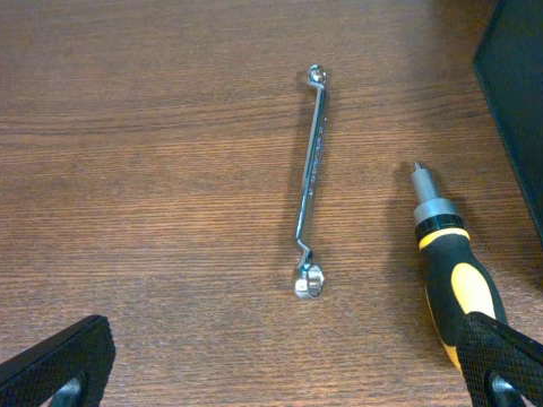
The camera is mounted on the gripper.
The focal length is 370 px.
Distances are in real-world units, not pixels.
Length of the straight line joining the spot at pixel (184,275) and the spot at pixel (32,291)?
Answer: 8.7 centimetres
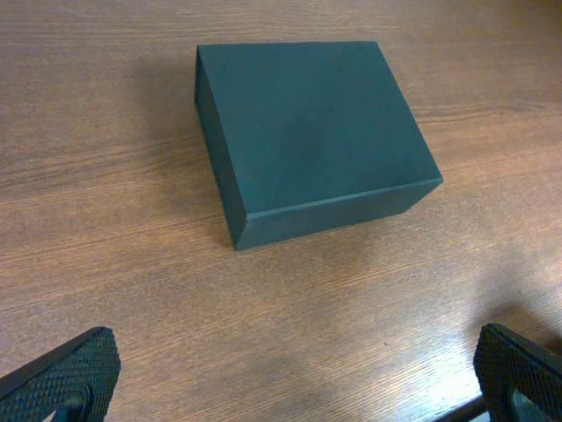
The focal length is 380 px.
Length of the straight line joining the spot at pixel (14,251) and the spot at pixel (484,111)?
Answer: 60.1 centimetres
